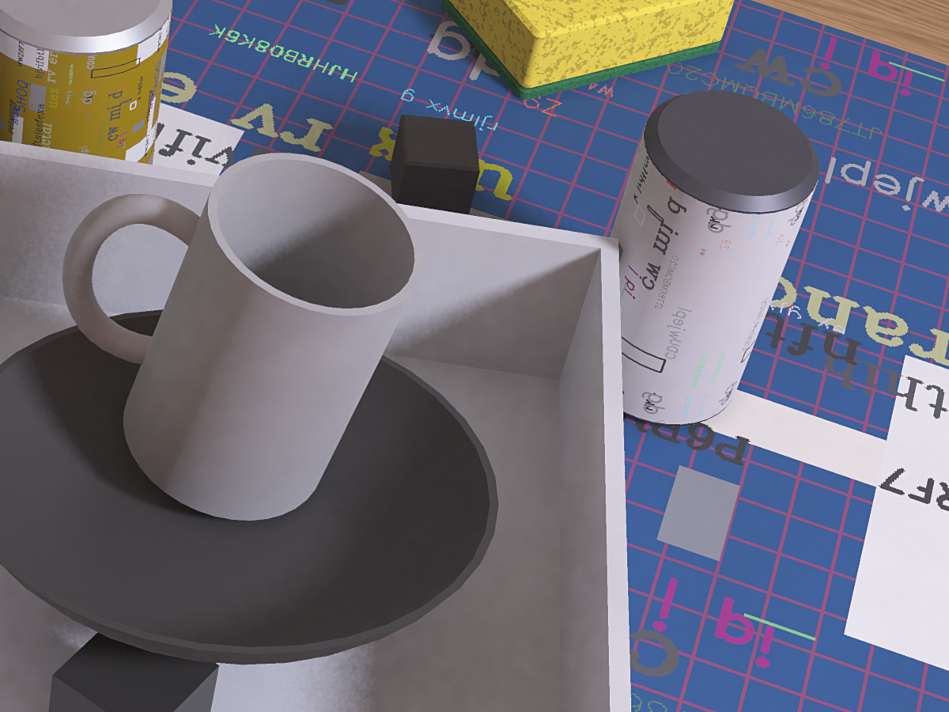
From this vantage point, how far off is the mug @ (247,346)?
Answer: roughly 753 millimetres
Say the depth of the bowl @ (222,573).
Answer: roughly 792 millimetres
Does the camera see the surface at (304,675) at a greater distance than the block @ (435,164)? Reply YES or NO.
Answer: NO
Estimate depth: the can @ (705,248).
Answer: roughly 865 millimetres
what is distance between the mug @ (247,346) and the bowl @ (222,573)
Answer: roughly 86 millimetres
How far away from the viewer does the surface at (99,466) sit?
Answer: roughly 825 millimetres
